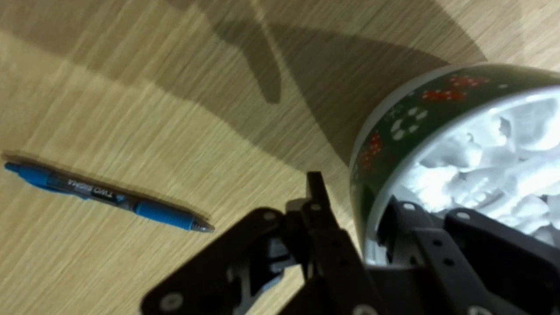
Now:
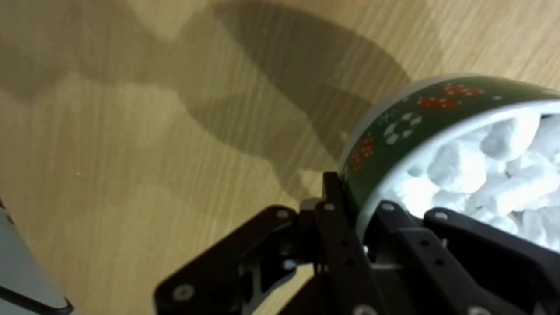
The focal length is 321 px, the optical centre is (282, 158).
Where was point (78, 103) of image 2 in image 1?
out of view
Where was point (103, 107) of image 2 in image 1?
out of view
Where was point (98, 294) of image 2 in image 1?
out of view
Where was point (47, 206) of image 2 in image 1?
out of view
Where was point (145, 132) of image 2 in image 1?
out of view
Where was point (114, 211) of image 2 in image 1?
out of view
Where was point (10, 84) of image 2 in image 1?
out of view
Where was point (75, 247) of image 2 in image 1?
out of view
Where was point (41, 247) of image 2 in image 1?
out of view
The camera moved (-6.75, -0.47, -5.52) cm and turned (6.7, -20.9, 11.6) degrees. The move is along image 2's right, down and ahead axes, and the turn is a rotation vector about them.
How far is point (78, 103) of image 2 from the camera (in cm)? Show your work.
In image 1: out of view, so can't triangulate
Depth by eye ≈ 32.9 cm
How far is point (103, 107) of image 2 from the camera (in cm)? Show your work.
In image 1: out of view, so can't triangulate
Depth by eye ≈ 32.2 cm
